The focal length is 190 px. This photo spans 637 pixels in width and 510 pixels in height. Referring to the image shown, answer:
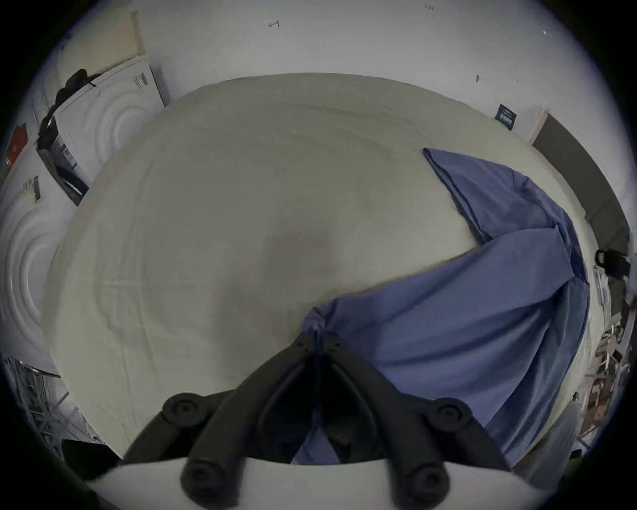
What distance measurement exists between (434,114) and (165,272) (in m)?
0.578

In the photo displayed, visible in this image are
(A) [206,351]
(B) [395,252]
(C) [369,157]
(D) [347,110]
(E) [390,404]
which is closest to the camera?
(E) [390,404]

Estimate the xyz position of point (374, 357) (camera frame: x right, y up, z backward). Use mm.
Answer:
(43, -78, -127)

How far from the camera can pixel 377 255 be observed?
137mm

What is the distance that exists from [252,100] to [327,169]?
328mm

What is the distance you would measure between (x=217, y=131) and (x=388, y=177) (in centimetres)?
27.3

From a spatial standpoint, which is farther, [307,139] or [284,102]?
[284,102]

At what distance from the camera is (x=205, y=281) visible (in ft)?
0.419

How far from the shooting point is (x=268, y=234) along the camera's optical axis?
145 mm

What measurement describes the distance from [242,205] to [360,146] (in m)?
0.154

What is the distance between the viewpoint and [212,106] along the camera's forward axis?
0.321m

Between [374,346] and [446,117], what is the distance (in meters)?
0.544

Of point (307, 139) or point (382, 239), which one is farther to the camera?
point (307, 139)

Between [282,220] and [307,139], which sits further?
[307,139]

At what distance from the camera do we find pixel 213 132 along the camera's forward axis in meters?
0.235

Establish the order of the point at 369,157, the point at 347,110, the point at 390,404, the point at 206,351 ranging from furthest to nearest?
the point at 347,110
the point at 369,157
the point at 206,351
the point at 390,404

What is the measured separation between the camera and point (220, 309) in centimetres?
11.9

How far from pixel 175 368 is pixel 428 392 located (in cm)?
20.7

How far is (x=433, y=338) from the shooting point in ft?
0.421

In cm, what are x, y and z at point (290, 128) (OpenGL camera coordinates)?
(-4.0, 17.8, -22.4)

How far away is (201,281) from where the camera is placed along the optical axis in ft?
0.419

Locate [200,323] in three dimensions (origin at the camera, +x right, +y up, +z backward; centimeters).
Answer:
(-8.6, -4.9, -11.4)

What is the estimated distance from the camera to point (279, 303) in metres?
0.122
